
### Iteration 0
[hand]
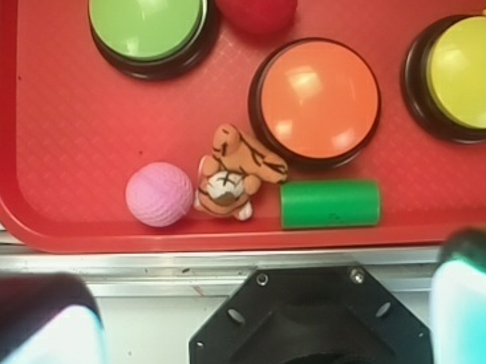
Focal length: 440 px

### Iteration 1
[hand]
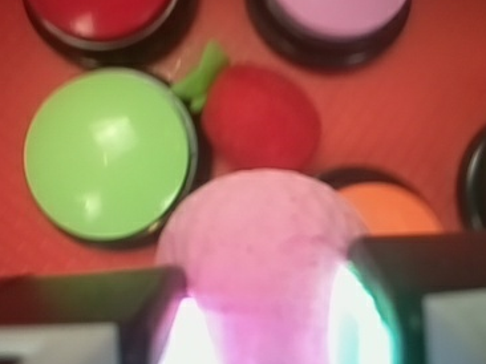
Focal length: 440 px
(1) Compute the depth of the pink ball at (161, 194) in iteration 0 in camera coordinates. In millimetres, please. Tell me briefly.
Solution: Somewhere near 269 mm.
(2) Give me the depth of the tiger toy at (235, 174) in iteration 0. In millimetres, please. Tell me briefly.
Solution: Estimated at 273 mm.
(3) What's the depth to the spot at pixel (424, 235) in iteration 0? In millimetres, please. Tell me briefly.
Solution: Estimated at 288 mm.
